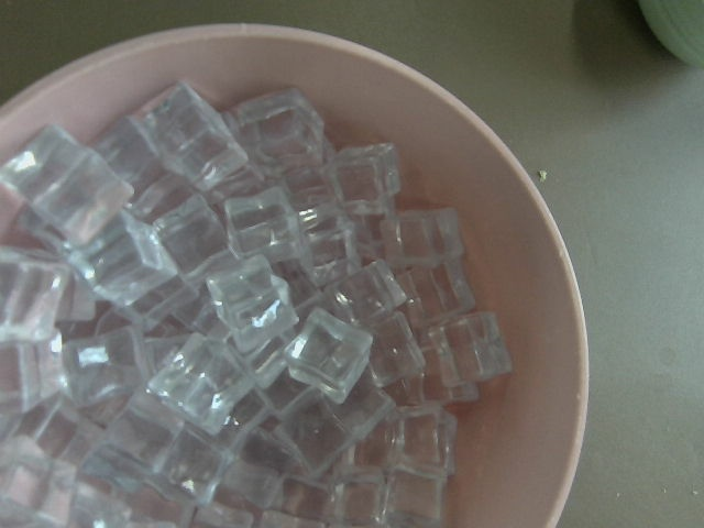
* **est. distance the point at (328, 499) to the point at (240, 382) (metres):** 0.06
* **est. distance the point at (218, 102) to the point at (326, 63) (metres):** 0.04
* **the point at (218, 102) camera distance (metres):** 0.17
